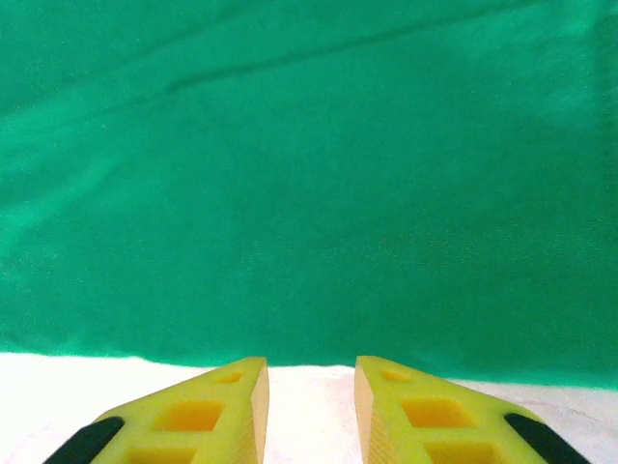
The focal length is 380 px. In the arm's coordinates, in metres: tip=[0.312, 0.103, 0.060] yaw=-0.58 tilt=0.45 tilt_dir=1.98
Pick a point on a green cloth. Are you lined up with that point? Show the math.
Green cloth: at (288, 181)
Where the gripper would land: (358, 304)
Gap right in the image ≈ -0.026 m
Gap up in the image ≈ 0.043 m
Image right, in the arm's axes = (cos(yaw), sin(yaw)) = (cos(-0.58), sin(-0.58)) = (0.836, -0.548)
Image up, in the arm's axes = (-sin(yaw), cos(yaw)) = (0.548, 0.836)
Move = gap right × image right + gap up × image up = -0.026 × (0.836, -0.548) + 0.043 × (0.548, 0.836) = (0.002, 0.050) m
Goal = tip + move = (0.312, 0.103) + (0.002, 0.050) = (0.314, 0.153) m
Distance to move = √(0.002² + 0.050²) = 0.050 m
Lined up (within 0.02 m)? 0.050 ≥ 0.02, so no
